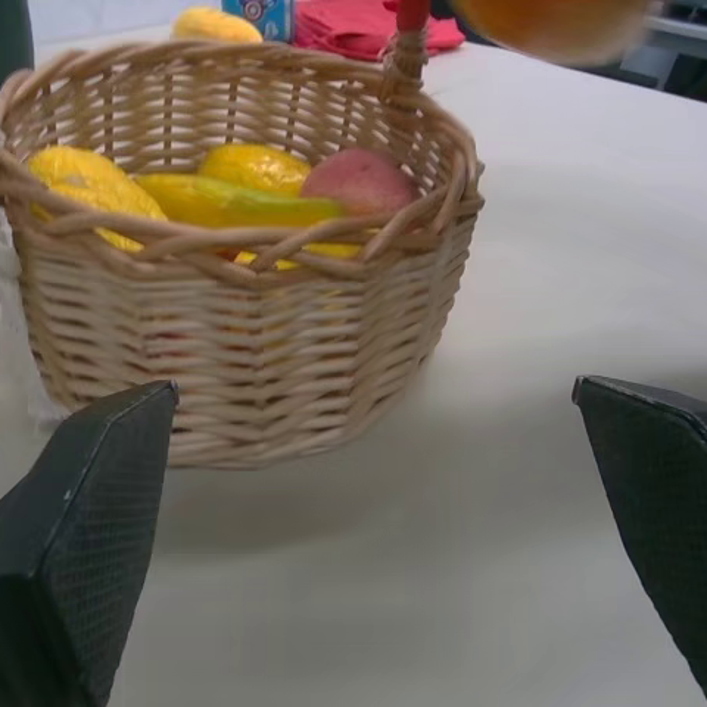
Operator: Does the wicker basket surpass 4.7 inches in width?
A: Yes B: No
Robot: A
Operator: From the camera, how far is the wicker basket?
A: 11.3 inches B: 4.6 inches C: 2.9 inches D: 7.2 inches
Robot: D
